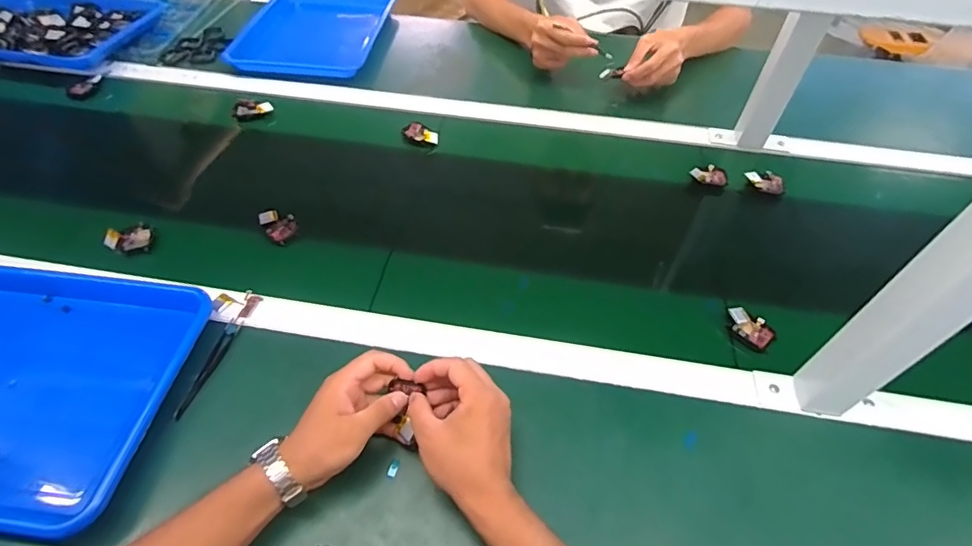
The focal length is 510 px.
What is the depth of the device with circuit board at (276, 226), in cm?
66.4
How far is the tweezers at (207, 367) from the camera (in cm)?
53.8
